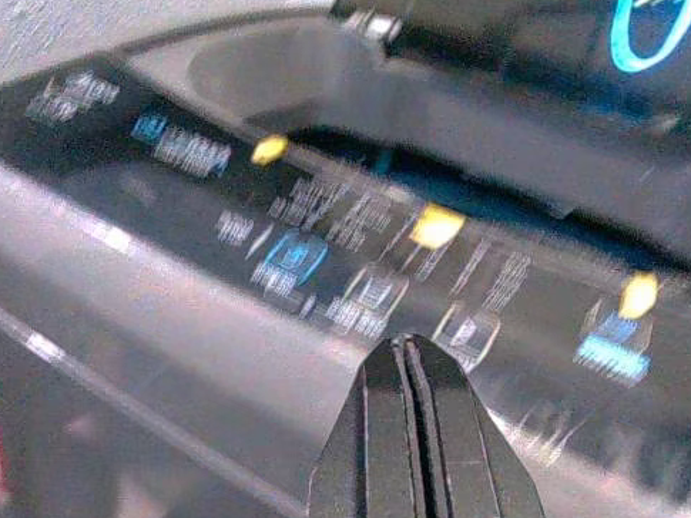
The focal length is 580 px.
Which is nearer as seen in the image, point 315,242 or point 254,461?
point 254,461

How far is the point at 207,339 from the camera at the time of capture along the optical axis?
0.17 metres

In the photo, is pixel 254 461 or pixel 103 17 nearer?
pixel 254 461

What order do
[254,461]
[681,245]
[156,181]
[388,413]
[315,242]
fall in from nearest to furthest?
[388,413] → [254,461] → [315,242] → [156,181] → [681,245]

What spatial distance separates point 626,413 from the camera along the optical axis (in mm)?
149

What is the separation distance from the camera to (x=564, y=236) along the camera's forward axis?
46.8cm

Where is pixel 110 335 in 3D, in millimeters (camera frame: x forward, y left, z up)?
(187, 77, -25)

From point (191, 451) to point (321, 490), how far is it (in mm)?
122

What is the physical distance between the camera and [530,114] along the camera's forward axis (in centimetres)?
45.4

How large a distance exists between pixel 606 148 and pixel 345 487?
1.409ft

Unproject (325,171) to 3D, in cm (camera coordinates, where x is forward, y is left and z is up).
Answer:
(22.7, 0.8, 3.4)

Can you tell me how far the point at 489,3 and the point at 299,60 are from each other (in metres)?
0.16

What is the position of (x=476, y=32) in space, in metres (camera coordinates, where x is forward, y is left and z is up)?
(0.480, -0.108, 0.188)

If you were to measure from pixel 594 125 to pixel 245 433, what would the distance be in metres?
0.39

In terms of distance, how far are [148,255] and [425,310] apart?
90mm

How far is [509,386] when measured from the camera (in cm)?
15.2

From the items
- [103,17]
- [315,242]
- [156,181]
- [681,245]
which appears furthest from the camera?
[103,17]

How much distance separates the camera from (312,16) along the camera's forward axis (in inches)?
19.24

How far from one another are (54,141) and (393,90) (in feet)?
1.03

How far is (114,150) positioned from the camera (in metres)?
0.23

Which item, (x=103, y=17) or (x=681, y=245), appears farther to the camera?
(x=103, y=17)

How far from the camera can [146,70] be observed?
28.8 cm

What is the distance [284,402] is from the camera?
15.7cm
